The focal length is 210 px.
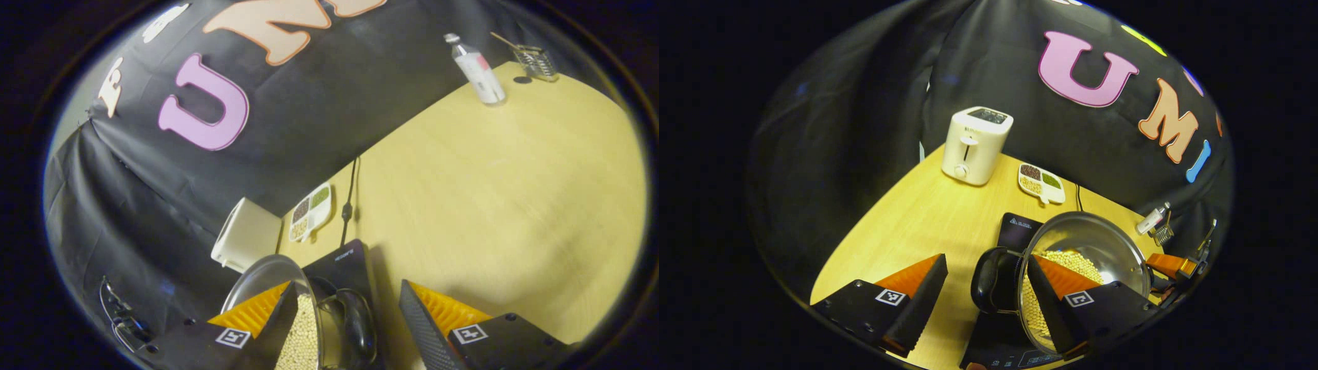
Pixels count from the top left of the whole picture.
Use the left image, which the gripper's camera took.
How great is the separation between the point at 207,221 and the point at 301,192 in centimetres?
40.6

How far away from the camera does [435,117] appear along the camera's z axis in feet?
1.356

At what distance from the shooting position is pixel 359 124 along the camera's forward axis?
50.2 cm

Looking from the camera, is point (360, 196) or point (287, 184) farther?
point (287, 184)

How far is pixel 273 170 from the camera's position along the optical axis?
22.39 inches

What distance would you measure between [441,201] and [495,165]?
10.8cm

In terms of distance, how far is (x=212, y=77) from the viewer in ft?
1.232

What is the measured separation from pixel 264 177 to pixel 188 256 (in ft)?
1.506

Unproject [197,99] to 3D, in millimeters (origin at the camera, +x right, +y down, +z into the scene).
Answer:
(-356, -269, 404)

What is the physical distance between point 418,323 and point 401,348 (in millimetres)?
145

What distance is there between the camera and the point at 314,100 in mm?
457

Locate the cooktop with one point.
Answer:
(345,262)

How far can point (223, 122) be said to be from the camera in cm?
46.0

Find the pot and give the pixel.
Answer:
[267, 282]

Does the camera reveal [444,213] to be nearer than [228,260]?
Yes

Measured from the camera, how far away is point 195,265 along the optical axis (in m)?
0.583

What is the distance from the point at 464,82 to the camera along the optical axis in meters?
0.400

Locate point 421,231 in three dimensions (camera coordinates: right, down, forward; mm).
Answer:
(130, 74, 256)

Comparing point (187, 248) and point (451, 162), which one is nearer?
point (451, 162)

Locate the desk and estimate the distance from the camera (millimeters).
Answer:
(508,182), 188 millimeters
